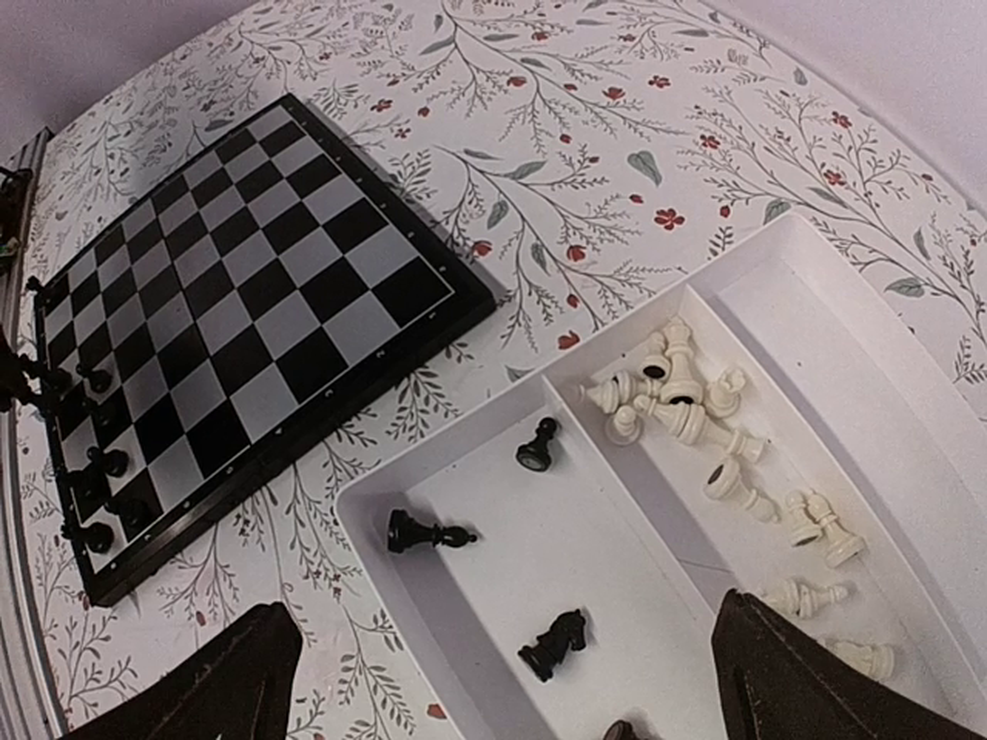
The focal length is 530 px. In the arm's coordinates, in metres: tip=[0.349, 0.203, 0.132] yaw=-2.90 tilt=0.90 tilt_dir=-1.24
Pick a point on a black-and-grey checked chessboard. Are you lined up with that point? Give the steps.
Black-and-grey checked chessboard: at (272, 289)
Where the gripper would land if lowered vertically: (534, 619)
Gap right in the image ≈ -0.139 m
Gap up in the image ≈ 0.170 m
Image right, in the arm's axes = (cos(yaw), sin(yaw)) = (cos(-2.90), sin(-2.90)) = (-0.971, -0.239)
Image up, in the arm's axes = (-sin(yaw), cos(yaw)) = (0.239, -0.971)
Move = gap right × image right + gap up × image up = -0.139 × (-0.971, -0.239) + 0.170 × (0.239, -0.971) = (0.176, -0.132) m
New position = tip + move = (0.349, 0.203) + (0.176, -0.132) = (0.525, 0.071) m
Distance to move = √(0.176² + (-0.132)²) = 0.220 m
Lined up (within 0.02 m)? 0.220 ≥ 0.02, so no
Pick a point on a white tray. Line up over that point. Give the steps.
White tray: at (614, 535)
Where the gripper would land if lowered vertically: (534, 619)
Gap right in the image ≈ 0.035 m
Gap up in the image ≈ 0.035 m
Image right, in the arm's axes = (cos(yaw), sin(yaw)) = (cos(-2.90), sin(-2.90)) = (-0.971, -0.239)
Image up, in the arm's axes = (-sin(yaw), cos(yaw)) = (0.239, -0.971)
Move = gap right × image right + gap up × image up = 0.035 × (-0.971, -0.239) + 0.035 × (0.239, -0.971) = (-0.026, -0.042) m
New position = tip + move = (0.349, 0.203) + (-0.026, -0.042) = (0.323, 0.161) m
Distance to move = √((-0.026)² + (-0.042)²) = 0.049 m
Lined up to begin with (within 0.02 m)? 0.049 ≥ 0.02, so no
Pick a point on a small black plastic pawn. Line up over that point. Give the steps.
Small black plastic pawn: at (532, 455)
Where the gripper would land if lowered vertically: (534, 619)
Gap right in the image ≈ 0.002 m
Gap up in the image ≈ 0.070 m
Image right, in the arm's axes = (cos(yaw), sin(yaw)) = (cos(-2.90), sin(-2.90)) = (-0.971, -0.239)
Image up, in the arm's axes = (-sin(yaw), cos(yaw)) = (0.239, -0.971)
Move = gap right × image right + gap up × image up = 0.002 × (-0.971, -0.239) + 0.070 × (0.239, -0.971) = (0.015, -0.068) m
New position = tip + move = (0.349, 0.203) + (0.015, -0.068) = (0.364, 0.135) m
Distance to move = √(0.015² + (-0.068)²) = 0.070 m
Lined up to begin with (within 0.02 m)? 0.070 ≥ 0.02, so no
